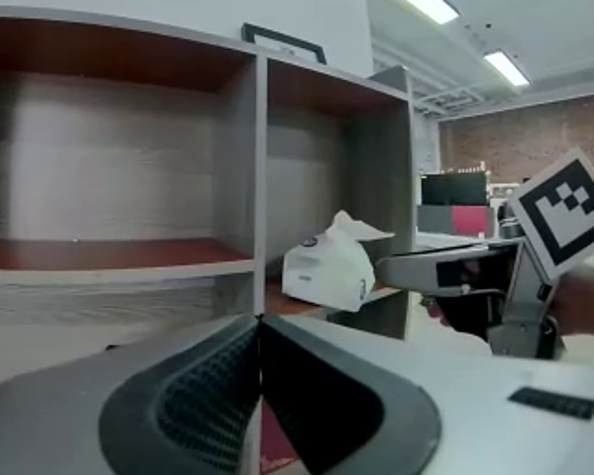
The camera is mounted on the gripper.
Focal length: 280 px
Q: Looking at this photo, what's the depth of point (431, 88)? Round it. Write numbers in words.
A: Three hundred seventy-one centimetres
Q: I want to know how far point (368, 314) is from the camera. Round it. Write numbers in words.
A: Forty-nine centimetres
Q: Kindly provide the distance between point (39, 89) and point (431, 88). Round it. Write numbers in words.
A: Four hundred sixty-eight centimetres
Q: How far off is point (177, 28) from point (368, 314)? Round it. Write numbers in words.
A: Forty-nine centimetres
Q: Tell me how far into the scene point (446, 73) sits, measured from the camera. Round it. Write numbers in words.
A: Three hundred thirty-two centimetres
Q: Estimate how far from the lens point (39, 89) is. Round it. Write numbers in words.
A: Twenty-one centimetres
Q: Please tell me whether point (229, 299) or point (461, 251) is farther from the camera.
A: Point (229, 299)
